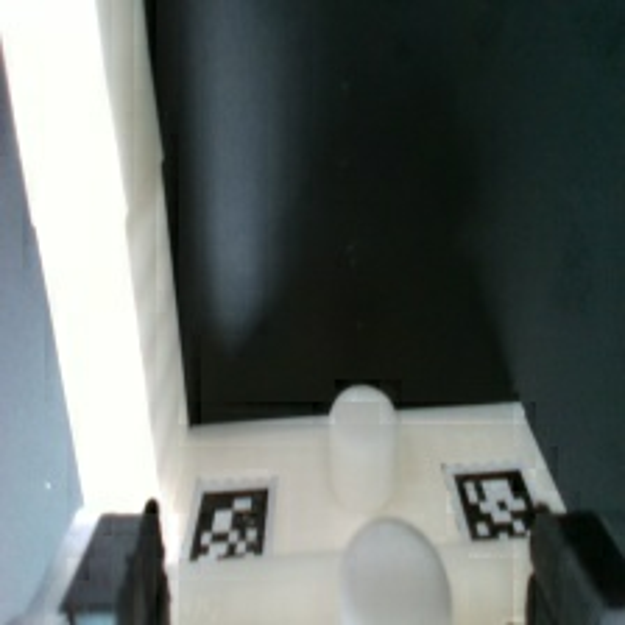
1. Does pixel (598,475) lie beyond 31 cm of the camera? (yes/no)
no
2. Give the depth of pixel (486,347) relative to the camera. Reply in plain English.
14.6 cm.
3. The rounded knob at (366,433) is how far from the camera? Reply in plain English. Answer "N/A" if you can't see it.
It's 11.2 cm away.
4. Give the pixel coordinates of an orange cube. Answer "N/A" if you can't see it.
N/A
